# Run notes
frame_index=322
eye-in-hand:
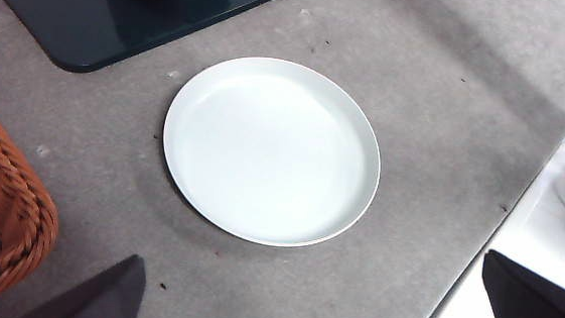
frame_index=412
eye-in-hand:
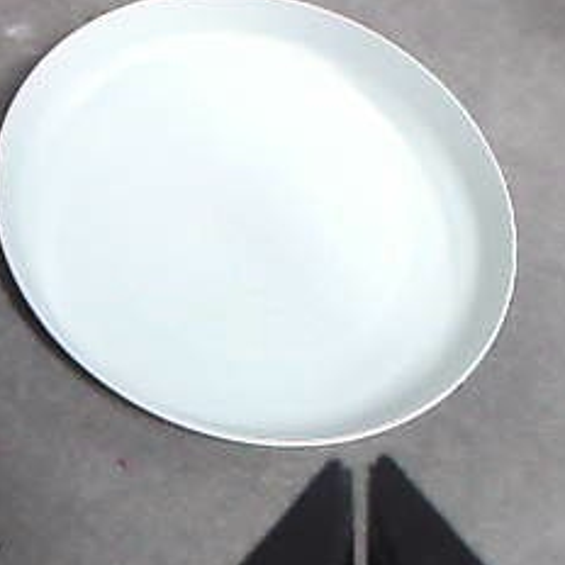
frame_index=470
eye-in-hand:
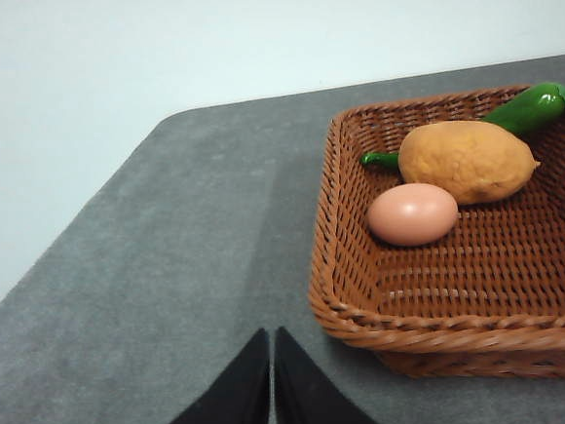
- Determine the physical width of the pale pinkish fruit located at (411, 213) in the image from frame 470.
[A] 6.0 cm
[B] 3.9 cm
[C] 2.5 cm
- A
